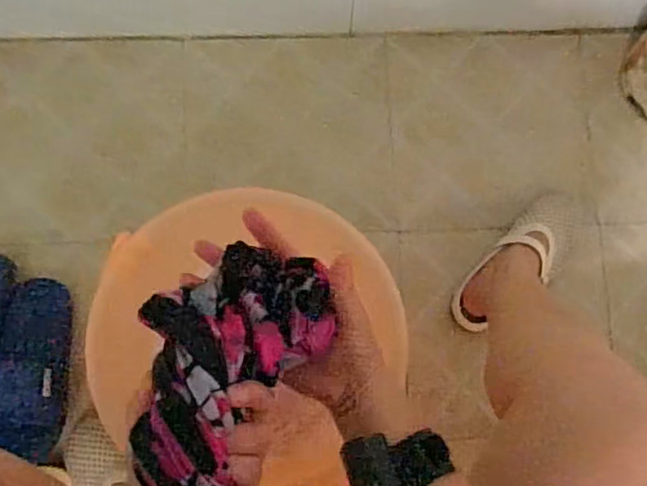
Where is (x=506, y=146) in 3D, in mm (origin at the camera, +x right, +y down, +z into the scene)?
(276, -141, 939)

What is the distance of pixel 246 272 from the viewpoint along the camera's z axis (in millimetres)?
427

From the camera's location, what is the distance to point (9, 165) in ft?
3.028

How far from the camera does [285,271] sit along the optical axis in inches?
17.22

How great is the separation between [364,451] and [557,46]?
77.3 centimetres

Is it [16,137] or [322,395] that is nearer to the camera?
[322,395]

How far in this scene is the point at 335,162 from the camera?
921mm

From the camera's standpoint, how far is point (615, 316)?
881 mm

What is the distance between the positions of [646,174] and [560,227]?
0.163 meters

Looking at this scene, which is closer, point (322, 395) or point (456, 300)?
point (322, 395)

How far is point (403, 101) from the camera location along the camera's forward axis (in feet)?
3.107

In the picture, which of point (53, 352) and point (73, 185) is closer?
point (53, 352)

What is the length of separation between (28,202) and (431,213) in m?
0.575

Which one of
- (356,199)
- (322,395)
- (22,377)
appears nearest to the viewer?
(322,395)

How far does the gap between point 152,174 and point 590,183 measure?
0.645 m

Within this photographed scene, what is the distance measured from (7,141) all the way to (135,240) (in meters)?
0.437

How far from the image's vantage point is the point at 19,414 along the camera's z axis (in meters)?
0.774

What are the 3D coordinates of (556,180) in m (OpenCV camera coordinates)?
(0.350, -0.091, 0.925)

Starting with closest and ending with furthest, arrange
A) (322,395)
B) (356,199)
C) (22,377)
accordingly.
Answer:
(322,395)
(22,377)
(356,199)

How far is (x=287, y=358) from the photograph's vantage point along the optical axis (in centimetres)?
41.7

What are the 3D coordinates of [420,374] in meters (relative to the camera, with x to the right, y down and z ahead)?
(0.141, 0.191, 0.870)

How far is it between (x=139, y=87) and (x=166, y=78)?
42 mm

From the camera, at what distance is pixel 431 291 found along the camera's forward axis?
884 mm
